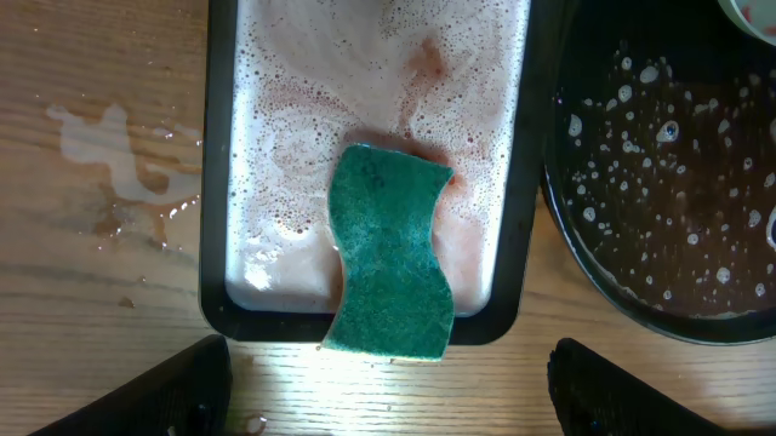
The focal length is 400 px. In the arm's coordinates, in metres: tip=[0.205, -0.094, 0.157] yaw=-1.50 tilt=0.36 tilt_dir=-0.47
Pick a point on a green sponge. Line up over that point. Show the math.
Green sponge: at (391, 253)
Where the gripper would land: (344, 242)
Offset right in the picture: about 0.026 m
Offset up in the picture: about -0.006 m
Picture right, in the arm's axes = (cos(yaw), sin(yaw)) = (cos(-1.50), sin(-1.50)) = (0.071, -0.997)
Picture up, in the arm's axes = (-sin(yaw), cos(yaw)) = (0.997, 0.071)
Move = offset right * picture right + offset up * picture up = 0.026 * (0.071, -0.997) + (-0.006) * (0.997, 0.071) = (-0.004, -0.026) m
Goal = tip + move = (0.205, -0.094) + (-0.004, -0.026) = (0.201, -0.120) m
Distance to move = sqrt((-0.004)^2 + (-0.026)^2) = 0.026 m
Lined up to begin with (within 0.02 m)? 0.026 >= 0.02, so no
